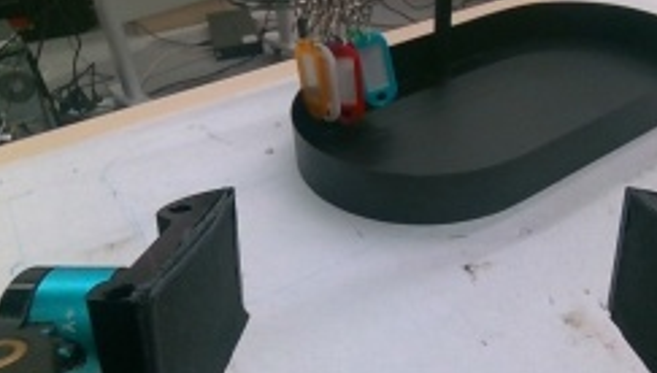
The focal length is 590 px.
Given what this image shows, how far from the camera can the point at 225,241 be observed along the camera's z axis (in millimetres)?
100

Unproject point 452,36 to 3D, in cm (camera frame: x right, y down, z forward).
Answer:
(9.1, -10.9, 42.9)

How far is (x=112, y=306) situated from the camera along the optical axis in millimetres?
72

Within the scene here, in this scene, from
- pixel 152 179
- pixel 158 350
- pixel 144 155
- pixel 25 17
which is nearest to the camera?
pixel 158 350

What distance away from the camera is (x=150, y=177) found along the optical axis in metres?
0.355

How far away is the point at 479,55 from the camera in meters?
0.447

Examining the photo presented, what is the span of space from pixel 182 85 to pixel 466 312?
1.933m

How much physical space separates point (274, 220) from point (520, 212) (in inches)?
4.97

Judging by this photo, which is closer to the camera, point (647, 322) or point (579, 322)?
point (647, 322)

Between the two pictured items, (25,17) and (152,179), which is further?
(25,17)

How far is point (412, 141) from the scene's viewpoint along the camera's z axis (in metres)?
0.357

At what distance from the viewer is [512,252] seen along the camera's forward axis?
26.7 cm

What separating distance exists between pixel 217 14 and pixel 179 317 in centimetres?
247.7

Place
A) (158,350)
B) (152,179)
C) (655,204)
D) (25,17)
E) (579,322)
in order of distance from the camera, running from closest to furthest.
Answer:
(158,350)
(655,204)
(579,322)
(152,179)
(25,17)

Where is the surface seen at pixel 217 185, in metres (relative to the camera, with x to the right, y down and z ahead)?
(-0.062, 0.000, 0.341)

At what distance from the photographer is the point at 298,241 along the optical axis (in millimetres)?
291

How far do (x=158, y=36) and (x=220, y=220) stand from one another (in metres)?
2.530

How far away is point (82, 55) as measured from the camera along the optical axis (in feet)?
7.733

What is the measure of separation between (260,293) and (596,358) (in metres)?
0.142

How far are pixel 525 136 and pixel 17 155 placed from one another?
0.323 meters

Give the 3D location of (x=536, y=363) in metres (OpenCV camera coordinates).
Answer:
(0.079, 0.067, 0.214)

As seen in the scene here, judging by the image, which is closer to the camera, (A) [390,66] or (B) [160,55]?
(A) [390,66]

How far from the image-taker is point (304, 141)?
0.313m
